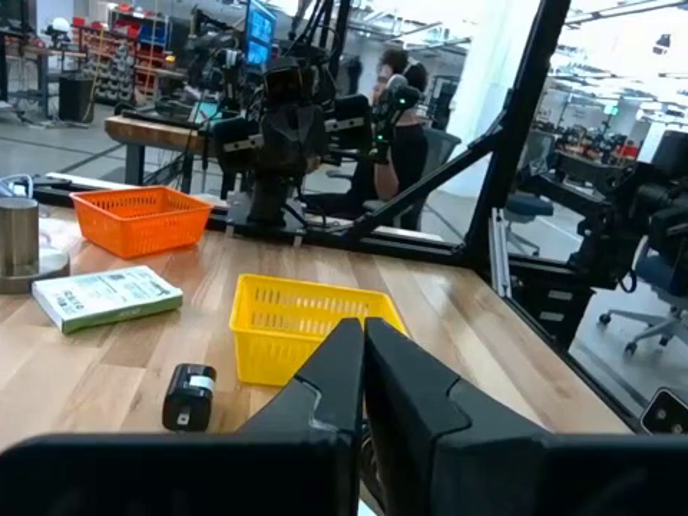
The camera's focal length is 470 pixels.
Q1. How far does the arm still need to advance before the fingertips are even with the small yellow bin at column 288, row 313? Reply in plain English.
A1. About 34.3 centimetres, forward only.

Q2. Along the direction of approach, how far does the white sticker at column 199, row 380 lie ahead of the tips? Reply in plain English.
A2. 19.4 centimetres in the pointing direction.

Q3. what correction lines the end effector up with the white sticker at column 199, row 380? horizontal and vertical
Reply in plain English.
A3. Needs 10.5 centimetres to the left and 14.3 centimetres down to point at the white sticker at column 199, row 380.

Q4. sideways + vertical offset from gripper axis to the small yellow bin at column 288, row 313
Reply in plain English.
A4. To center the small yellow bin at column 288, row 313 on the tool axis, the gripper moves 5.3 centimetres to the left and 16.1 centimetres down.

